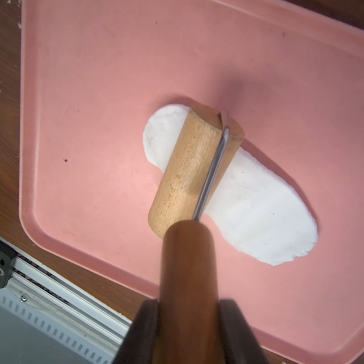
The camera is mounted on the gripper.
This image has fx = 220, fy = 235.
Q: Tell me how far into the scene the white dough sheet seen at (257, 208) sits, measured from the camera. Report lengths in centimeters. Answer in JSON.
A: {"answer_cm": 20.0}
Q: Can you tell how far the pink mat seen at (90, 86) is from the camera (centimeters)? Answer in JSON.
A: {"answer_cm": 19.6}
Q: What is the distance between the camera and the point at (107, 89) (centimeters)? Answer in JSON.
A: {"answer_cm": 19.4}
